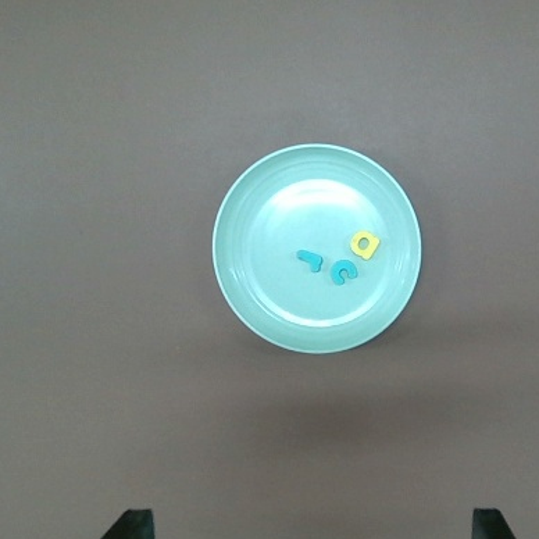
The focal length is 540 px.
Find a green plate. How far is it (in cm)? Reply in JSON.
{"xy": [303, 275], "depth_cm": 53.2}
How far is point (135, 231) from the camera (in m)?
0.532
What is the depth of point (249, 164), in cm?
51.9
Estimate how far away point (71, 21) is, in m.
0.498
